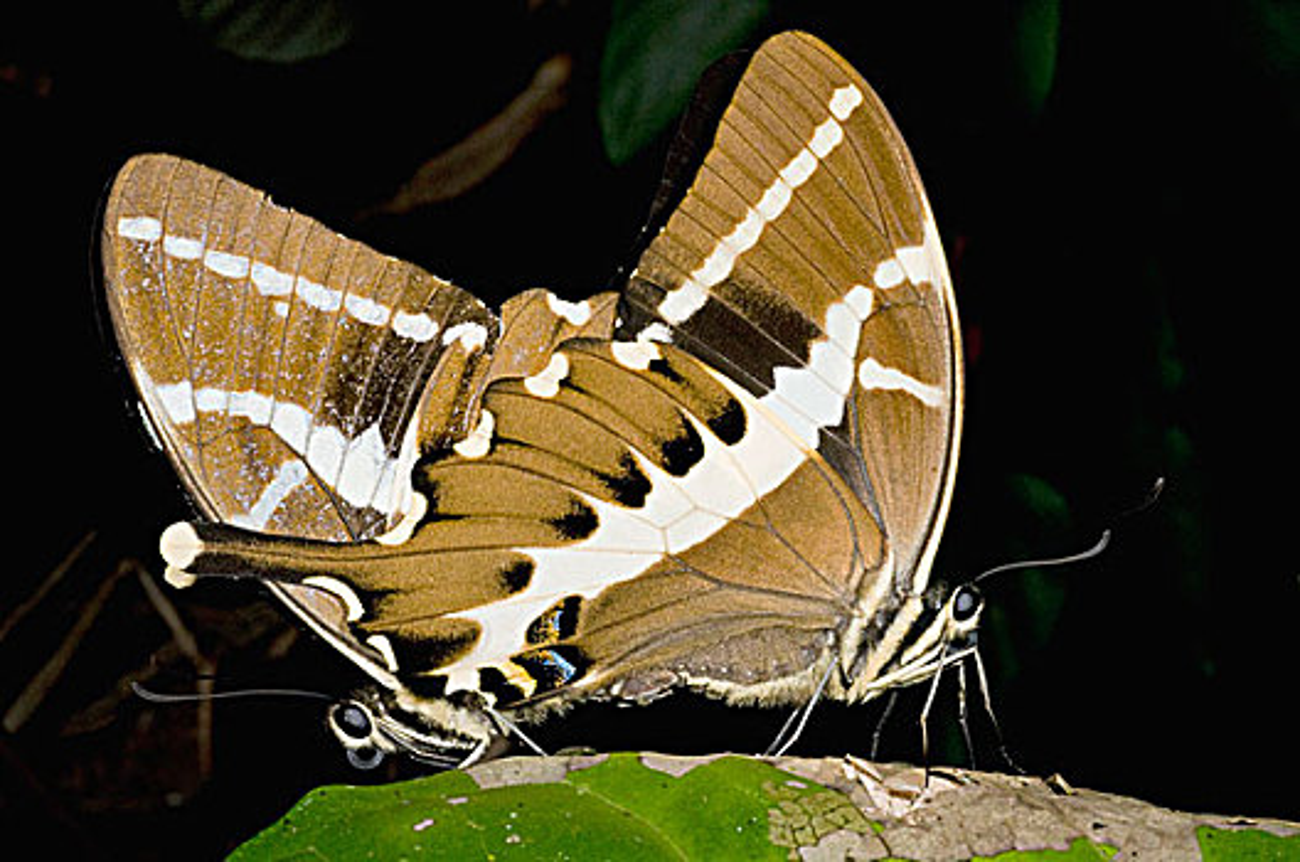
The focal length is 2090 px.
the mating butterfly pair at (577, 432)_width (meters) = 0.070
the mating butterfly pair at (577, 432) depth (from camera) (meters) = 0.185
